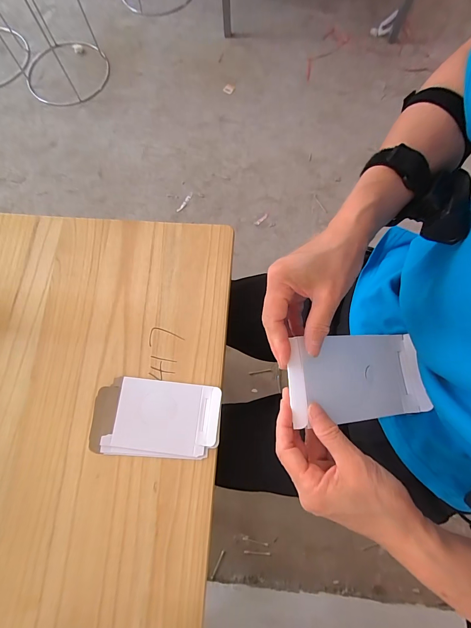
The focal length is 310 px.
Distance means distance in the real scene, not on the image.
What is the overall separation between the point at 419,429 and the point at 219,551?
717 mm

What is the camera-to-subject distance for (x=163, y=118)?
117.7cm

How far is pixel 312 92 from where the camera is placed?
3.682 ft

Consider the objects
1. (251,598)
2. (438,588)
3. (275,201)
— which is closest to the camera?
(438,588)

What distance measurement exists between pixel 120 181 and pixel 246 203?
0.463 meters

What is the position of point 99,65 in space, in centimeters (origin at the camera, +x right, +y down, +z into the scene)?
(-55.2, -100.7, 124.5)

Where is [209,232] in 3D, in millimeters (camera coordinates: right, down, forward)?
(-44, -139, 526)

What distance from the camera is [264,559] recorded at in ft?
2.605

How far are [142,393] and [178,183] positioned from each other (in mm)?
913

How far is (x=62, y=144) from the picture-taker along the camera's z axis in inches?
45.25

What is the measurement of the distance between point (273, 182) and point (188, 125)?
403 millimetres

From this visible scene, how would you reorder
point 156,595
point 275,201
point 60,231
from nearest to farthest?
point 156,595 → point 60,231 → point 275,201

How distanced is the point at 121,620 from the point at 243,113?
4.449 feet

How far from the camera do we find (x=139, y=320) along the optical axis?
0.496m

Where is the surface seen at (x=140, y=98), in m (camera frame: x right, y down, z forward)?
(-0.366, -0.831, 1.187)

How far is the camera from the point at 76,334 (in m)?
0.489

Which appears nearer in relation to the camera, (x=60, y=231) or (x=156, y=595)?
(x=156, y=595)

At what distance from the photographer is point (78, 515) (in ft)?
1.403

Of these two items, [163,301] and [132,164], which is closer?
[163,301]

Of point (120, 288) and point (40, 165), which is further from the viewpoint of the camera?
point (40, 165)

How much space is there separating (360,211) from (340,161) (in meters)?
1.000

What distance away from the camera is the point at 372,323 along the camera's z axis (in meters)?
0.368

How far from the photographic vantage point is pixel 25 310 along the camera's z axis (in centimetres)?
50.3
